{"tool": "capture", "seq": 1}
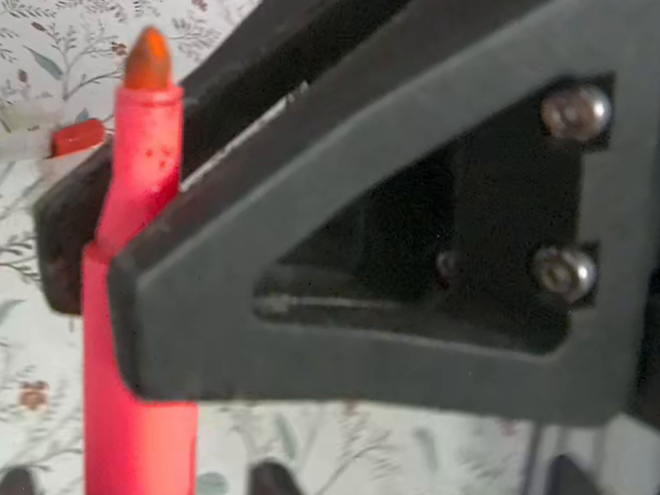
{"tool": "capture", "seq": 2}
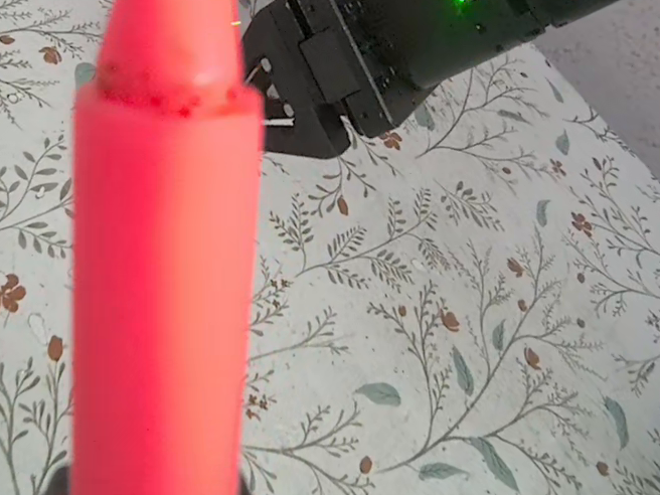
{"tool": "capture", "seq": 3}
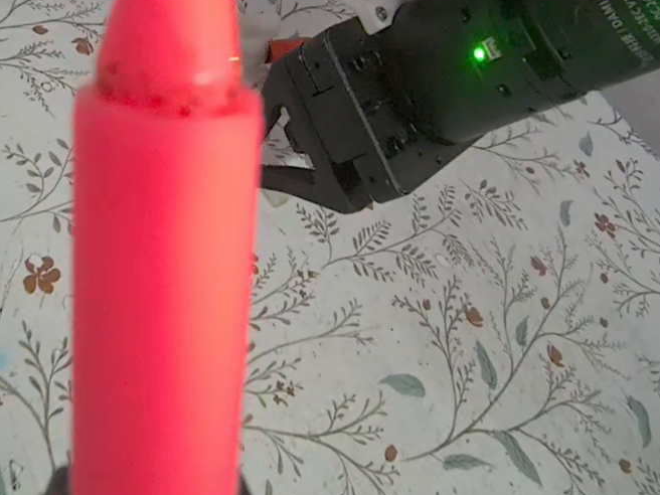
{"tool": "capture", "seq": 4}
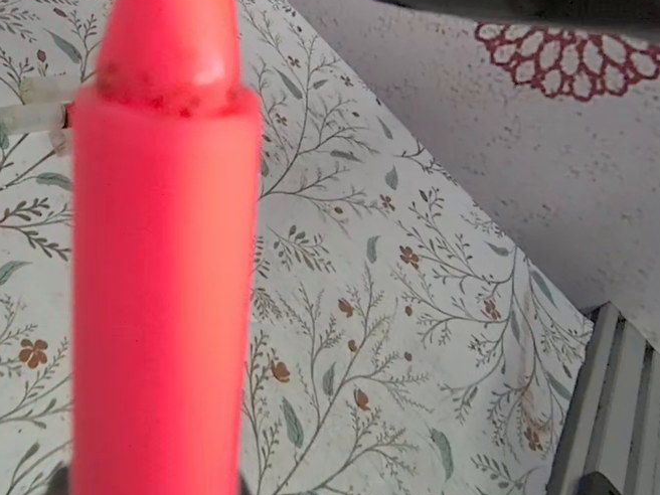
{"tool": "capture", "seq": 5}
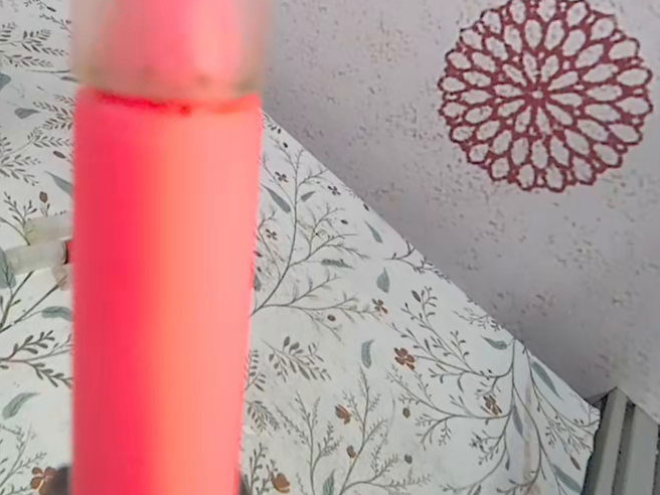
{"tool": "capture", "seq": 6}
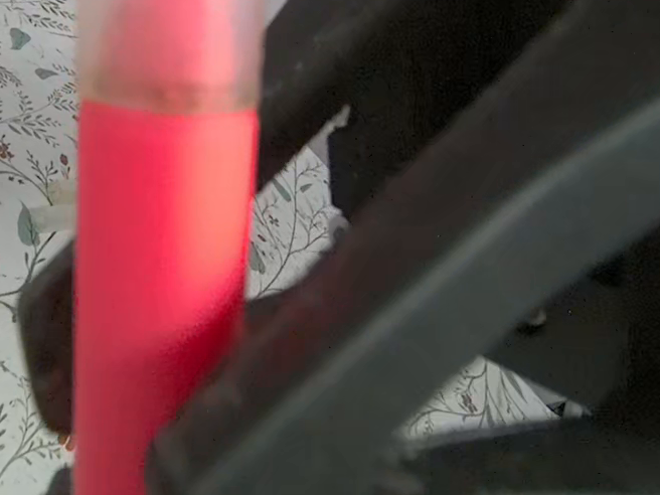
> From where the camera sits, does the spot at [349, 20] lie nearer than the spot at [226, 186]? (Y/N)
N
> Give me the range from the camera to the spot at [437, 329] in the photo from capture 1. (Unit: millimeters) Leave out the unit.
101
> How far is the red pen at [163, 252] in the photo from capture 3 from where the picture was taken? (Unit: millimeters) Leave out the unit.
51
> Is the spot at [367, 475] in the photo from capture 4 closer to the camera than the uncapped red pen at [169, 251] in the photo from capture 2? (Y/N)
N
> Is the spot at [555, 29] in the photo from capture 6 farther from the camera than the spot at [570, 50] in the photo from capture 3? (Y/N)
N
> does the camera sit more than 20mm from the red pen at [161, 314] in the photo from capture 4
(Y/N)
Y
